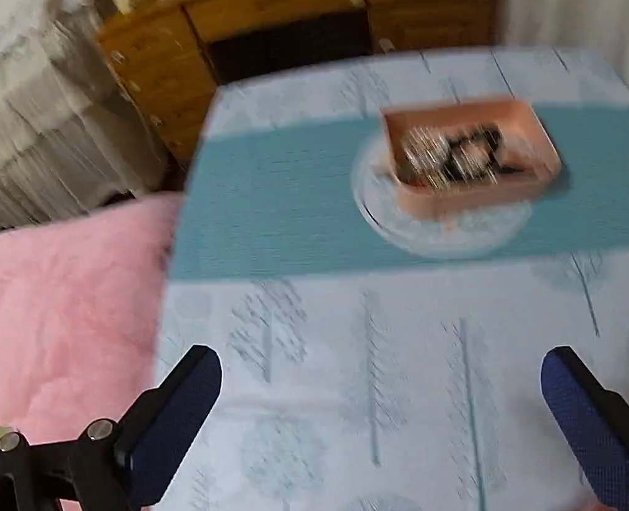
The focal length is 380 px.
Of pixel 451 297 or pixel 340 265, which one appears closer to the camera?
pixel 451 297

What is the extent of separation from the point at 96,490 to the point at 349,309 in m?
0.31

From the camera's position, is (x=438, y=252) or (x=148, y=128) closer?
(x=438, y=252)

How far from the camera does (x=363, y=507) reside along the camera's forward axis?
27.2 centimetres

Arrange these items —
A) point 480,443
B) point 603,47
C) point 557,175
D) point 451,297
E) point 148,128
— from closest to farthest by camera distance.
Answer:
point 480,443 < point 451,297 < point 557,175 < point 603,47 < point 148,128

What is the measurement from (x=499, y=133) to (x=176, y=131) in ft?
3.92

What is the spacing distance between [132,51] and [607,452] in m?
1.30

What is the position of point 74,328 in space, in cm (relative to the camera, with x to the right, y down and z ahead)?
(-47.0, 14.2, 62.3)

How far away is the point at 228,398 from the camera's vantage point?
1.151 feet

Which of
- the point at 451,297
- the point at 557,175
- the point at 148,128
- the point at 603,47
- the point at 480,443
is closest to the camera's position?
the point at 480,443

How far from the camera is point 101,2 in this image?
96.0cm

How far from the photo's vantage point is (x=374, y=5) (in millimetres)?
831

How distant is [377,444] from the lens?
0.29 m

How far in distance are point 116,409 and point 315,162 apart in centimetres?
50.3

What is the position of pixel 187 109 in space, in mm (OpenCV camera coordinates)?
(-445, -483, 1176)

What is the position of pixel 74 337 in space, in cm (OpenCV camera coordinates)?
(-46.7, 15.7, 61.6)

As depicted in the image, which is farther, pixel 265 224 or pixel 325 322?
pixel 265 224

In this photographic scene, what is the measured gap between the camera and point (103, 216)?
29.03 inches

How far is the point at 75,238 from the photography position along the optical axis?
728 mm

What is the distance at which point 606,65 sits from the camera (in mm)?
425

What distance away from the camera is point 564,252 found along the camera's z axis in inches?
12.65

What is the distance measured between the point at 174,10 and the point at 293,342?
0.99m

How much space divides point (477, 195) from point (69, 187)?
1.59 m
